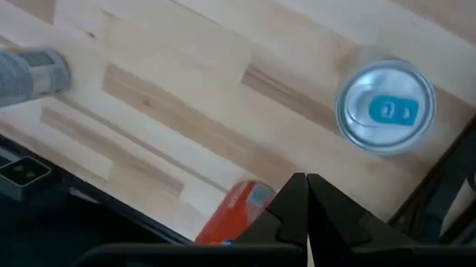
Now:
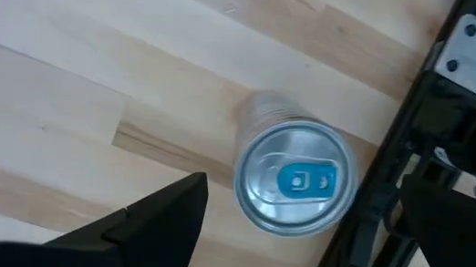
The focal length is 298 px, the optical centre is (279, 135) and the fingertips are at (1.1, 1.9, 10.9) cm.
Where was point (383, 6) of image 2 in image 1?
out of view
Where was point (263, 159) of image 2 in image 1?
[360, 91]
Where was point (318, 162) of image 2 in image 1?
[404, 97]
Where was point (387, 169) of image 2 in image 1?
out of view
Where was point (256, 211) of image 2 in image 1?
[352, 132]
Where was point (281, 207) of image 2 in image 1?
[370, 129]
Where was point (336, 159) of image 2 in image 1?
[419, 96]
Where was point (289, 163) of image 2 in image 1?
[380, 95]
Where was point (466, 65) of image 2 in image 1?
out of view
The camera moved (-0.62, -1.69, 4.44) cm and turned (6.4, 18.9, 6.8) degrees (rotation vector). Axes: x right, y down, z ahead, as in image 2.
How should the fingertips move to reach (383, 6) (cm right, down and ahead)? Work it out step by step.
Same point in image 1: out of view, so can't triangulate
Depth ~ 22.6 cm
Right of the camera = (x - centre x) * depth / focal length = (383 - 279) * 22.6 / 298 = 7.9 cm
Down from the camera = (y - centre y) * depth / focal length = (6 - 135) * 22.6 / 298 = -9.8 cm
From the fingertips = (right, down, depth) - fingertips = (7.9, -9.8, 22.6) - (1.1, 1.9, 10.9) = (6.8, -11.7, 11.7) cm
Would the fingertips close on that exact spot? no
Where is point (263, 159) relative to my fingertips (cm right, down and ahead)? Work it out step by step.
Same point in image 1: (360, 91)
Lens distortion: small
With the camera's turn undone = (360, 91) rotated by (-6.4, -18.9, -6.8) degrees = (256, 122)
Parallax in y = 122 - 159 = -37 px
Pixels from centre = 122 - 135 = -13 px
Depth = (focal length * move down - pixels from centre * move ahead) / parallax = (298 * (-1.69) - (-13) * 4.44) / (-37) = (-503.62 - (-57.72)) / (-37) = -445.9 / (-37) = 12.1 cm
Right of the camera = (x - centre x) * depth / focal length = (263 - 279) * 12.1 / 298 = -0.6 cm
Down from the camera = (y - centre y) * depth / focal length = (159 - 135) * 12.1 / 298 = 1.0 cm
From the fingertips = (right, down, depth) - fingertips = (-0.6, 1.0, 12.1) - (1.1, 1.9, 10.9) = (-1.7, -0.9, 1.2) cm
Would the fingertips close on that exact spot? maybe
